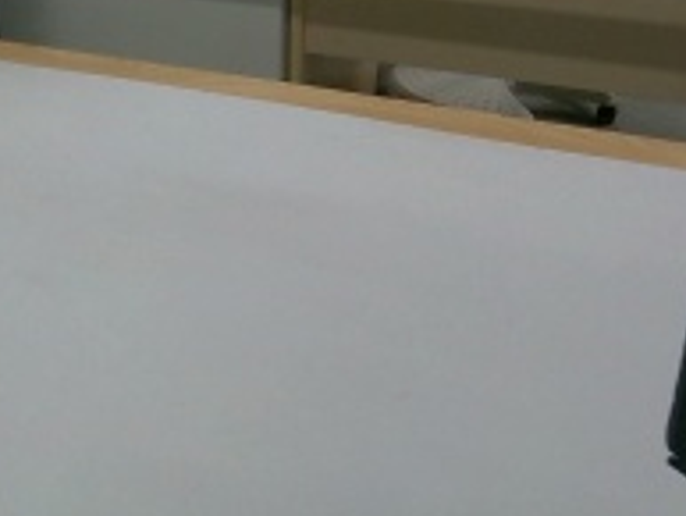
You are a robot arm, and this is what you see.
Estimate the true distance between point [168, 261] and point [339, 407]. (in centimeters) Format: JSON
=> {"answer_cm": 10.7}
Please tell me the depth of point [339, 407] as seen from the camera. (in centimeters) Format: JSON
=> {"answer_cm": 24.1}
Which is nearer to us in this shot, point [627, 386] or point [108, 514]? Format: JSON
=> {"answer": "point [108, 514]"}
